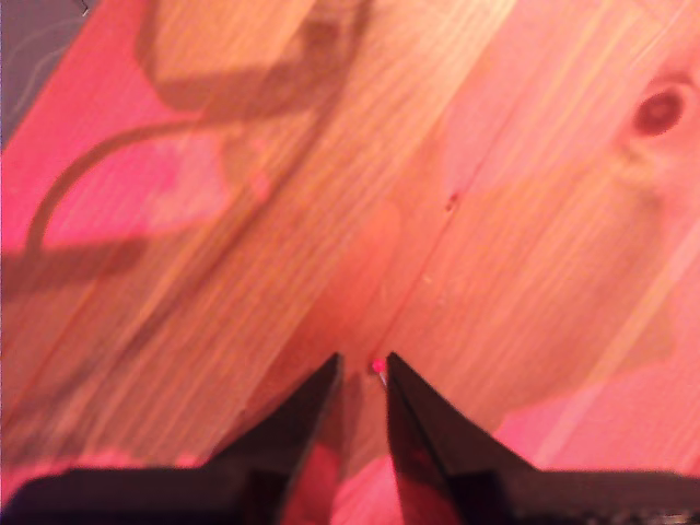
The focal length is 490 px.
| viewer distance to pixel [642, 113] (inches) | 6 |
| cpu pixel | Not in view |
